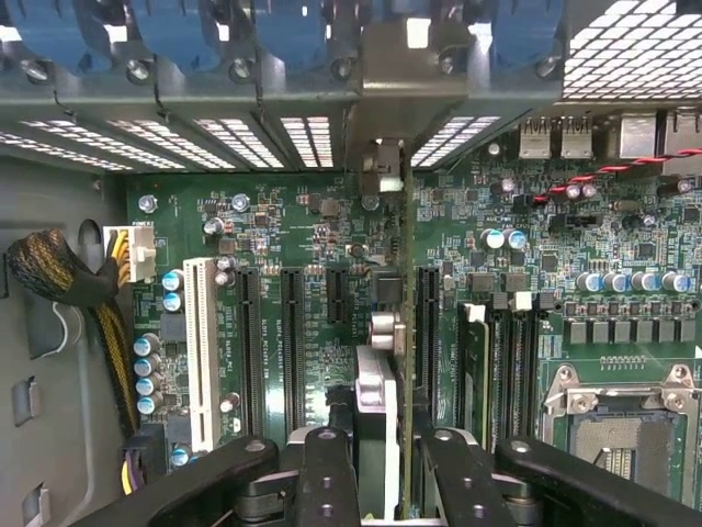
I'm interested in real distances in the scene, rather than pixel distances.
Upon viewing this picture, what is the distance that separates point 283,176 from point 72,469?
146 millimetres

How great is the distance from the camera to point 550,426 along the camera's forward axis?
20.6 centimetres

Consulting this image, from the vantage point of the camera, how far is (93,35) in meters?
0.076

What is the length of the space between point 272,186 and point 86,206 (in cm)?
7.7

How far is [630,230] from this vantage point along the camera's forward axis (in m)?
0.200

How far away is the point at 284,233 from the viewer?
0.197 metres

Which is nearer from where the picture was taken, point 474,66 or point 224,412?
point 474,66

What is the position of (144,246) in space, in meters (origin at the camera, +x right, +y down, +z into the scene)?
(-0.088, -0.010, 0.184)

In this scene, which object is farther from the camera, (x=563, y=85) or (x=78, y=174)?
(x=78, y=174)

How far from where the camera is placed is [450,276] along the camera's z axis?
0.657 feet

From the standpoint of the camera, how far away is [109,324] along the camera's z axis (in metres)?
0.180

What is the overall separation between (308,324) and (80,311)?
3.67 inches

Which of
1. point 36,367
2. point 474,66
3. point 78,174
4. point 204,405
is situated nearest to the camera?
point 474,66

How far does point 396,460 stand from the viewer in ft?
0.407

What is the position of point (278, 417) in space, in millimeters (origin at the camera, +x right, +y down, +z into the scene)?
(-34, 71, 204)

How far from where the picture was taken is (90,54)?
0.078 m

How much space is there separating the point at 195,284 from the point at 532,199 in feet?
0.498

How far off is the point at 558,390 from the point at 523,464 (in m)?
0.128

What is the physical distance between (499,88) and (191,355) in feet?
0.525

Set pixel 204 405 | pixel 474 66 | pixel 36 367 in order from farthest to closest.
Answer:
pixel 204 405, pixel 36 367, pixel 474 66

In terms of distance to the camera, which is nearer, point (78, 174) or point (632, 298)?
point (78, 174)

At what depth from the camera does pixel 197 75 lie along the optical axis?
8.5 cm

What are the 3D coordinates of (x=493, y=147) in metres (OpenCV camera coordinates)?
(0.062, -0.052, 0.186)
